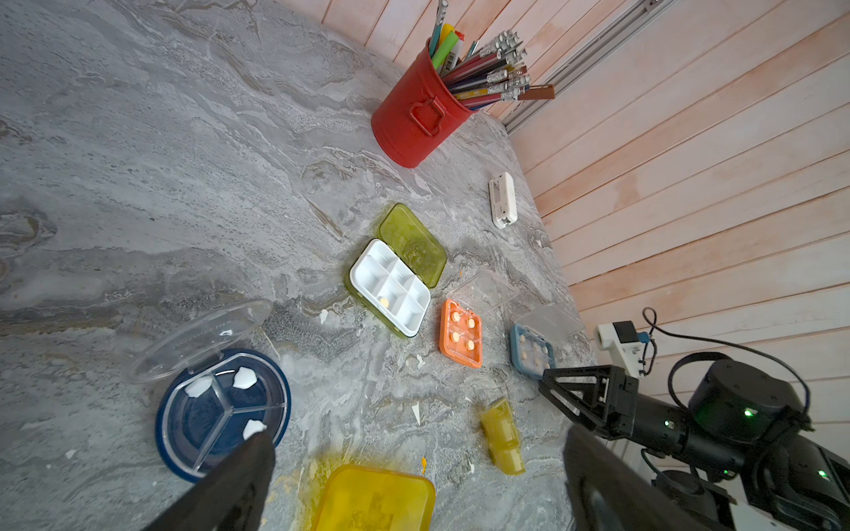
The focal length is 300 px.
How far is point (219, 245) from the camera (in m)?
0.230
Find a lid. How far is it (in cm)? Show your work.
Pixel: (403, 231)
Opposite edges: (387, 216), (441, 271)
Apparent size = sqrt((441 - 387)^2 + (271 - 216)^2) = 77 px
True size ≈ 9.9 cm
Depth = focal length * true size / apparent size = 300 * 9.9 / 77 = 38.6 cm
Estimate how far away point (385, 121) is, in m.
0.384
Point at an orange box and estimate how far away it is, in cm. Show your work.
Pixel: (456, 349)
Opposite edges: (461, 305), (461, 363)
Apparent size = 363 - 305 = 58 px
True size ≈ 6.6 cm
Depth = focal length * true size / apparent size = 300 * 6.6 / 58 = 34.1 cm
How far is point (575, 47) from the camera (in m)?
0.658
